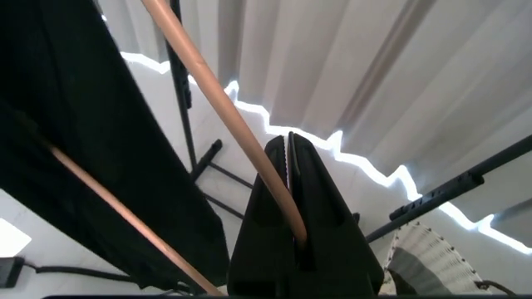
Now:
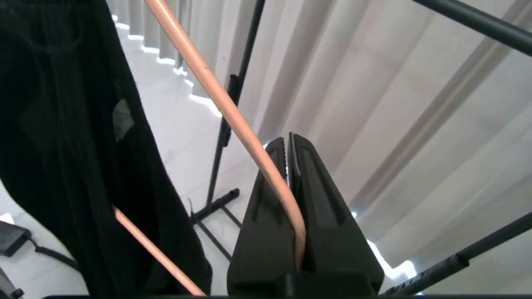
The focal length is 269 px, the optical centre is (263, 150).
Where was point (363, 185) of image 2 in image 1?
[348, 102]
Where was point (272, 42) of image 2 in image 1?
out of view
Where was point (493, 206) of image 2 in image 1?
[490, 94]
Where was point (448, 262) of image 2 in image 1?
[460, 182]
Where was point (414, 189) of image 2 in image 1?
[403, 94]
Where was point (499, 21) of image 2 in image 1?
out of view
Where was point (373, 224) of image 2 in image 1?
[362, 139]
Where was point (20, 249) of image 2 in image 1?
[20, 277]
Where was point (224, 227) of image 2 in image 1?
[218, 182]
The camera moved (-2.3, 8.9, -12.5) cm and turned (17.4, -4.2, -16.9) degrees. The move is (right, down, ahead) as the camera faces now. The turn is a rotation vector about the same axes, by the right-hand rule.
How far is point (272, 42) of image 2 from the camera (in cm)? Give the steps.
In image 1: out of view, so can't triangulate
Estimated depth ≈ 117.8 cm
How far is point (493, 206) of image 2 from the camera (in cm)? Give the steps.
In image 1: (490, 94)
Lens distortion: too large to triangulate
Estimated depth ≈ 81.4 cm
